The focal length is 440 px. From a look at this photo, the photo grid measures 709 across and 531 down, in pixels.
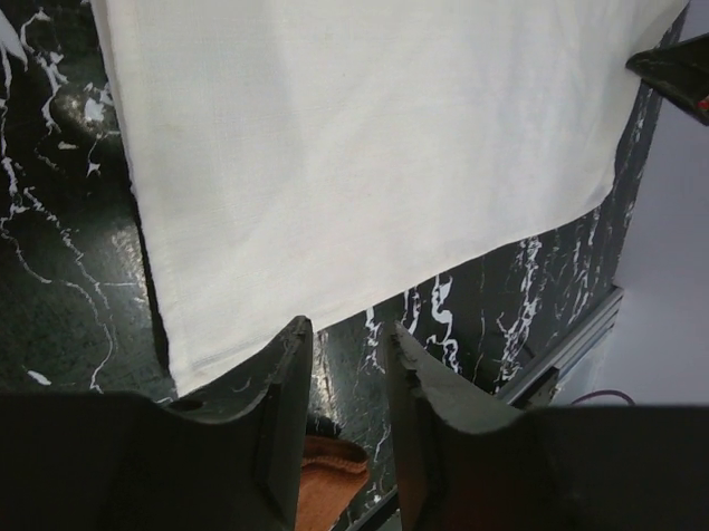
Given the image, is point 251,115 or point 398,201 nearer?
point 251,115

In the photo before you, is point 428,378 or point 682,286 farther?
point 682,286

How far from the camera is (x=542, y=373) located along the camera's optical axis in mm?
584

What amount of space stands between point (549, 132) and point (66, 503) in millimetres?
402

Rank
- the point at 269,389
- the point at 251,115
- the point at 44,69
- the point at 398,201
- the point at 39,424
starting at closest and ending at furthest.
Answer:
the point at 39,424 < the point at 269,389 < the point at 44,69 < the point at 251,115 < the point at 398,201

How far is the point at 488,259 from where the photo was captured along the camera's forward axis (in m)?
0.377

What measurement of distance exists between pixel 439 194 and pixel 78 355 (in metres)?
0.222

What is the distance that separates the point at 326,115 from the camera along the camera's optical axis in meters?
0.215

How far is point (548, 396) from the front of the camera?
0.612m

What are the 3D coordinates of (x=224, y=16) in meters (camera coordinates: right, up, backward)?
(-0.050, 0.097, -0.169)

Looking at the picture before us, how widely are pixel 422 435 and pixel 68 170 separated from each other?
0.156 meters

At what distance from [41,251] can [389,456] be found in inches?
12.88

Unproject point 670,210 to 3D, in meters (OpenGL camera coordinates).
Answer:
(0.425, 0.074, -0.579)

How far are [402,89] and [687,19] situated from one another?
0.444 m

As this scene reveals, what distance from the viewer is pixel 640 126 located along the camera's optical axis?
1.629ft

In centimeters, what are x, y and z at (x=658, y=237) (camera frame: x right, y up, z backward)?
(43.0, 4.0, -60.9)

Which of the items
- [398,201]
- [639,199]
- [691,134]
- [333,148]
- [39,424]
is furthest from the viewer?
[639,199]

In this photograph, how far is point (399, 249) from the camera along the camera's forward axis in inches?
11.35

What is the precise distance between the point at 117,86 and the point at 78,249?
6.3 centimetres

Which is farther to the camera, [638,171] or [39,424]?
[638,171]

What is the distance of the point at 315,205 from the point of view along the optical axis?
0.232 m

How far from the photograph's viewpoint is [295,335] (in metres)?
0.121

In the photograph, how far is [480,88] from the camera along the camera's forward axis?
282mm
